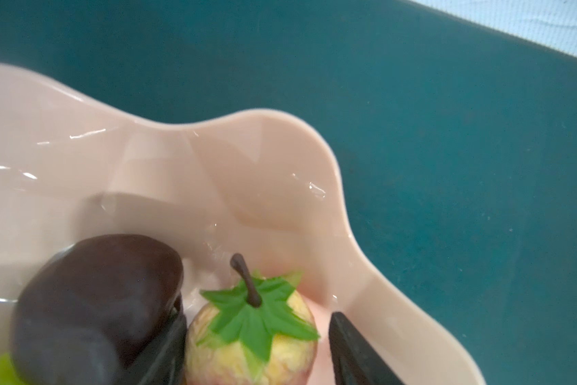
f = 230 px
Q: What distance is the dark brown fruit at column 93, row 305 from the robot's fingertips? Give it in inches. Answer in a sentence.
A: The dark brown fruit at column 93, row 305 lies roughly 2.4 in from the fingertips.
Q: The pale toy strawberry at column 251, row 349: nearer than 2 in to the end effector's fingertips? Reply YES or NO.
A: YES
